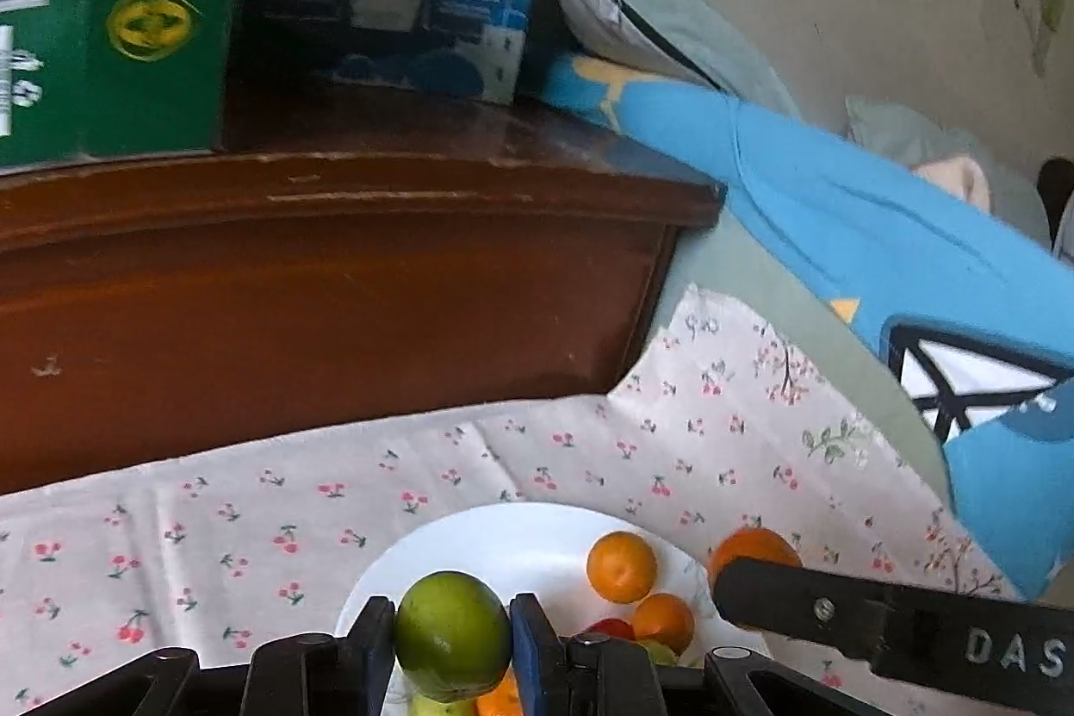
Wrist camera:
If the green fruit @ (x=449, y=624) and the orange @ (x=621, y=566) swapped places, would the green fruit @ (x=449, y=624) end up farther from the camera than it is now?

Yes

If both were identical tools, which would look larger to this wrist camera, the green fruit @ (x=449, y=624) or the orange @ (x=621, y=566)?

The green fruit

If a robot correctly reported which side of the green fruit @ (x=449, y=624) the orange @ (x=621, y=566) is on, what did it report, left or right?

Right

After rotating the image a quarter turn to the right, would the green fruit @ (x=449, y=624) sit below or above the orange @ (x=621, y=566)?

Above

